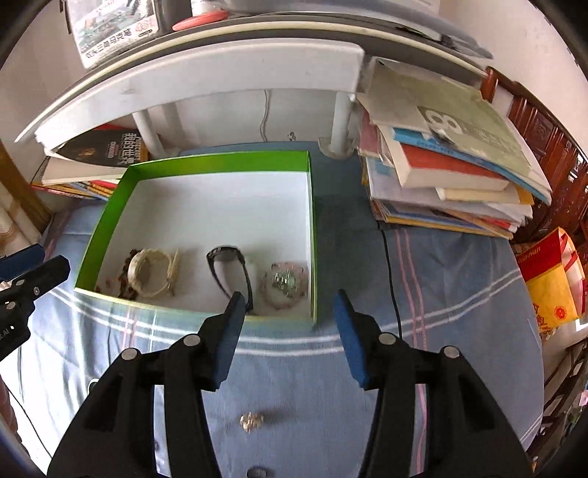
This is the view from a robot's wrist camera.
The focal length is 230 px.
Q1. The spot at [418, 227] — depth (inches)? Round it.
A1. 11 inches

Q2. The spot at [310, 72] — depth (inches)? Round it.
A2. 3 inches

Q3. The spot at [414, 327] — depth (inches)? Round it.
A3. 9 inches

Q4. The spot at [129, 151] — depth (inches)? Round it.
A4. 13 inches

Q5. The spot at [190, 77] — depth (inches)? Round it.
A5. 3 inches

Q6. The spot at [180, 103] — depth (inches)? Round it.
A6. 14 inches

